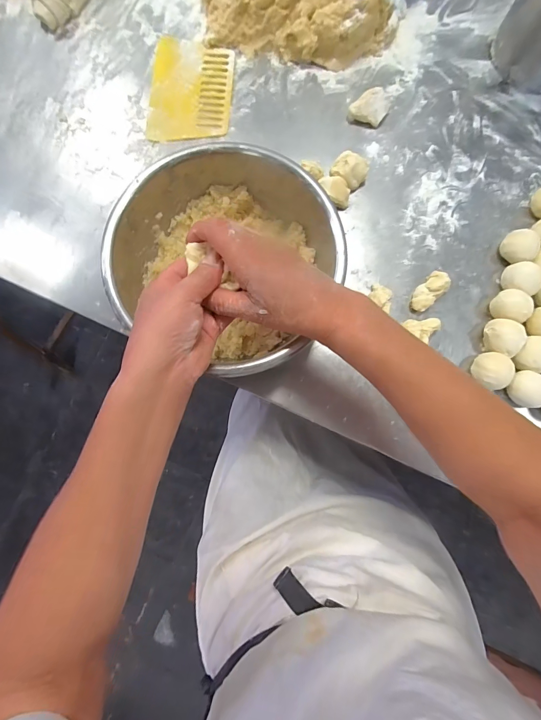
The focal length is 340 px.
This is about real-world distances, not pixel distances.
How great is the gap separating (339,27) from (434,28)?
173 mm

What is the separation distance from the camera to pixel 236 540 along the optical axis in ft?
1.570

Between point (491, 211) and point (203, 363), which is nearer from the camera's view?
point (203, 363)

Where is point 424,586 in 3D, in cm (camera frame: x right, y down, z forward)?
(17.6, 26.1, 39.2)

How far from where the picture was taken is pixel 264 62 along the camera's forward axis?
1.682 feet

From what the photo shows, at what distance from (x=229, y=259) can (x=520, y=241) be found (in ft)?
1.325

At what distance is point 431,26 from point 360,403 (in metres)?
0.587

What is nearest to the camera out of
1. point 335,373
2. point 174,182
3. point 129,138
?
point 174,182

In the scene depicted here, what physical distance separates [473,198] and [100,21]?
24.28 inches

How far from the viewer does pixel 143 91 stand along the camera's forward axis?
19.89 inches

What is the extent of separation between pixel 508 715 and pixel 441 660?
0.068 meters

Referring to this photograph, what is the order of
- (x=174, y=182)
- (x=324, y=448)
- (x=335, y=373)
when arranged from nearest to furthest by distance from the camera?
(x=174, y=182)
(x=335, y=373)
(x=324, y=448)

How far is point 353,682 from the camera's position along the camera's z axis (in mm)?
241

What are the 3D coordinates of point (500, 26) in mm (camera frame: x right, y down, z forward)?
(342, -496, 507)

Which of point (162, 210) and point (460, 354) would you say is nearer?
point (162, 210)

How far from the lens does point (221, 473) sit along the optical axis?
0.571 m

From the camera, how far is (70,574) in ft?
0.804

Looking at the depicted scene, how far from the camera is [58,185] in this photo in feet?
1.594

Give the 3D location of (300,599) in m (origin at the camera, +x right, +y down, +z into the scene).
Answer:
(0.032, 0.259, 0.370)

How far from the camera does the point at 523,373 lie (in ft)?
1.410

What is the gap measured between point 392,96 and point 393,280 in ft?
0.931

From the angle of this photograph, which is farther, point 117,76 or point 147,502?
point 117,76

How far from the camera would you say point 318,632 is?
305 millimetres
